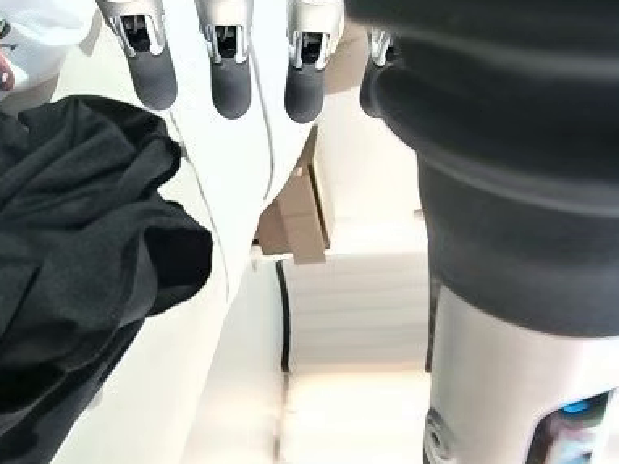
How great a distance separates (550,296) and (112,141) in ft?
0.964

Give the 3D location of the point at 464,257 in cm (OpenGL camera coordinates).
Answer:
(2.2, -0.4, -7.4)

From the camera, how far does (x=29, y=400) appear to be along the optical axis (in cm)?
22.4

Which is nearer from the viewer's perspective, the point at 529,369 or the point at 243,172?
the point at 529,369

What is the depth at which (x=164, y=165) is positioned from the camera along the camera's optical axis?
0.338 meters

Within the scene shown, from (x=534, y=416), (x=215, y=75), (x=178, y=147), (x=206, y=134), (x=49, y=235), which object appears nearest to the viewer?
(x=534, y=416)

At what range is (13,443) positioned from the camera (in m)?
0.243

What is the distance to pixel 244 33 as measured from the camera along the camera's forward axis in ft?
0.485

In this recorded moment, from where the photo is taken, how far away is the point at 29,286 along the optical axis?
22.3 centimetres

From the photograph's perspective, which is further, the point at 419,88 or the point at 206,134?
the point at 206,134

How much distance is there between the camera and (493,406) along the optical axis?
0.089 m

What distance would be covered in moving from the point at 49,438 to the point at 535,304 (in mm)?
283

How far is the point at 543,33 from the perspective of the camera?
0.165ft

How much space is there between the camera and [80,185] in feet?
0.934

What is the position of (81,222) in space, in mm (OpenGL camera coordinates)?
(-125, 5, -269)

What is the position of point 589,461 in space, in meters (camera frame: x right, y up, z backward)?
(0.049, -0.040, -0.094)

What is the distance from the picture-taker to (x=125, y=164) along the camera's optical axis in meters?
0.312

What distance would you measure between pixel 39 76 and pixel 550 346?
0.321m

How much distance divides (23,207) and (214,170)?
1.154 feet

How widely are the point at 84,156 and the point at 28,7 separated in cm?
8.5

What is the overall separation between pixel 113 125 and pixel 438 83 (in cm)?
29.5

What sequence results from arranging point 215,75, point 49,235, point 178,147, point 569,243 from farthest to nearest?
point 178,147 > point 49,235 > point 215,75 > point 569,243

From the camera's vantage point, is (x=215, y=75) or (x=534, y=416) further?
(x=215, y=75)
